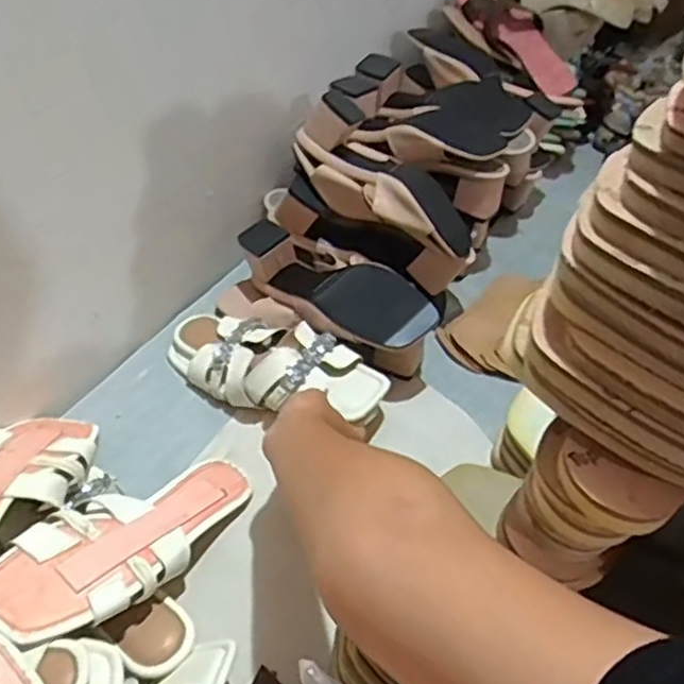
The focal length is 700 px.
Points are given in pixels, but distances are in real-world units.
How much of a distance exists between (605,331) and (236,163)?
60.9cm

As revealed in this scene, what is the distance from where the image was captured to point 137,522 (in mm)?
564

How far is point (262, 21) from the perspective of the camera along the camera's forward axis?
0.748m

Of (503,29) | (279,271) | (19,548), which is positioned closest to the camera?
(19,548)

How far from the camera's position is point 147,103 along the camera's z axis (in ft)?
2.016

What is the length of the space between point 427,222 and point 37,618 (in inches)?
20.57

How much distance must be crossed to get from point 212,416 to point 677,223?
53.2 centimetres

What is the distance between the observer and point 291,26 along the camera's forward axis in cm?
79.6

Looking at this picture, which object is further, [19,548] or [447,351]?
[447,351]

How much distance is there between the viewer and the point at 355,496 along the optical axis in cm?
36.4

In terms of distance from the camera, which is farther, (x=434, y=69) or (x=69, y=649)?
(x=434, y=69)

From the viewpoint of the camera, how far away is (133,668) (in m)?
0.508

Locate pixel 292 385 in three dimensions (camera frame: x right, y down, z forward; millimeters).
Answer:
(-48, 41, 678)

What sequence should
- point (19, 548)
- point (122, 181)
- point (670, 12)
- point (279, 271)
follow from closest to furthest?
1. point (19, 548)
2. point (122, 181)
3. point (279, 271)
4. point (670, 12)

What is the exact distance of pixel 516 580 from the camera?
274 mm

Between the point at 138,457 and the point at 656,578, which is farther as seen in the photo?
the point at 138,457

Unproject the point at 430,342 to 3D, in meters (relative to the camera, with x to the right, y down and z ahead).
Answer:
(0.103, 0.001, 0.818)

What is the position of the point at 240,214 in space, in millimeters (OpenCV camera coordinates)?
(-122, -154, 846)

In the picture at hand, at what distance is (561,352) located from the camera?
28.6cm

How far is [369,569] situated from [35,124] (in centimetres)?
41.1

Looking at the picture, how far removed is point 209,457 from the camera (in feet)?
2.175

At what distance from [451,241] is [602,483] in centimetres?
52.7

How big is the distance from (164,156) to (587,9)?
763 mm
